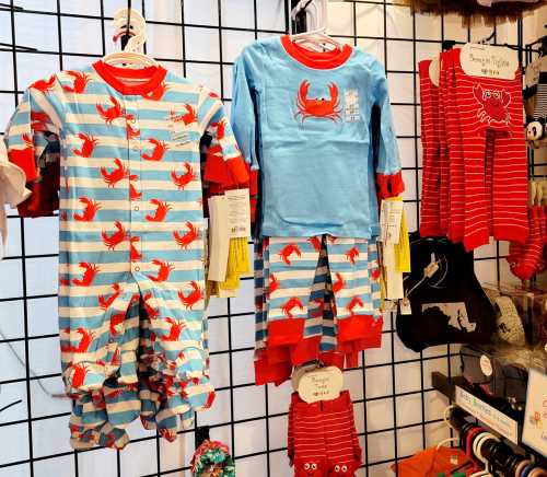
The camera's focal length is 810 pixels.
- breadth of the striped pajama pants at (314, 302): 0.23 meters.
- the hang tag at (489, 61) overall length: 0.10 meters.
